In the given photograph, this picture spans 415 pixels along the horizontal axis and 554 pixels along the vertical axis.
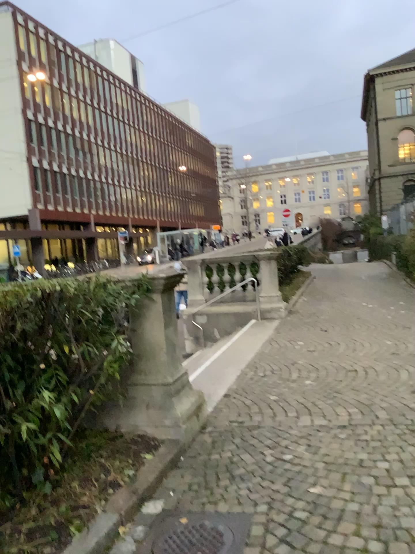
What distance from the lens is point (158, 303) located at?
394 centimetres

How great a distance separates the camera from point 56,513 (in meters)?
2.72

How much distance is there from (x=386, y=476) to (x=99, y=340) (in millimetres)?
2171

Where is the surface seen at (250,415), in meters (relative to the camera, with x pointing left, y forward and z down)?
(-0.42, 4.31, 1.36)

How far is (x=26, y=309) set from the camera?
112 inches

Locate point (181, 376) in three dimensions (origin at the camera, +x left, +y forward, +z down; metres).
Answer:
(0.23, 4.14, 0.96)

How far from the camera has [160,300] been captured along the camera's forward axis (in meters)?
3.95

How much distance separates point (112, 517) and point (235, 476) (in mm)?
917

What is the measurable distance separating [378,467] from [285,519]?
0.83 meters

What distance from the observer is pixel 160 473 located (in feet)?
10.8

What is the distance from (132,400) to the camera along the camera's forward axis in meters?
3.89

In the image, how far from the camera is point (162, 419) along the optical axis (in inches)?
154

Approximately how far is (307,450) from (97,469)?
5.11 ft

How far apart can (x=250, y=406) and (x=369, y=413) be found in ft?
3.67

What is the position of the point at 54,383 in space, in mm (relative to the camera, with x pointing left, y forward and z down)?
(1005, 3016, 738)

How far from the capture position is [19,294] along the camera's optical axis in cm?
263

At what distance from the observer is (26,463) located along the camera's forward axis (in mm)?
3014
